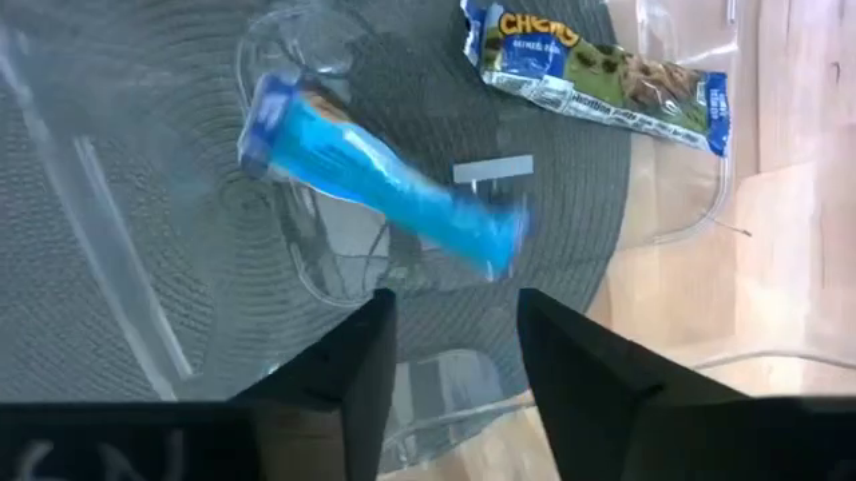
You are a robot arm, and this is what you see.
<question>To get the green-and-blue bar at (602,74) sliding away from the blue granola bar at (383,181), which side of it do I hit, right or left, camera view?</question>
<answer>left</answer>
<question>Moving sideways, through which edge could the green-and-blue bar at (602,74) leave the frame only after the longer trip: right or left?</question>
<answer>left</answer>
